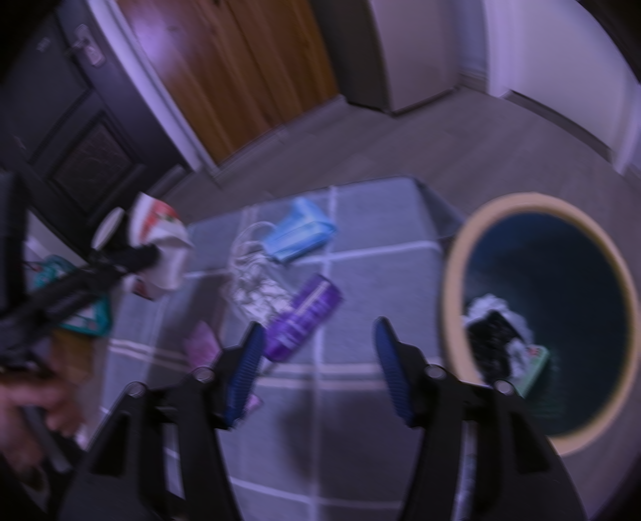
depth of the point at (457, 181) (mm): 563
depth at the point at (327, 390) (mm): 192
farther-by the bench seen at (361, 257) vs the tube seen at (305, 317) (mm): 40
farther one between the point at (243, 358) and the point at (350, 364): point at (350, 364)
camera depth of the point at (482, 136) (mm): 637
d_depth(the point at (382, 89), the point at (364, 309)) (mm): 507
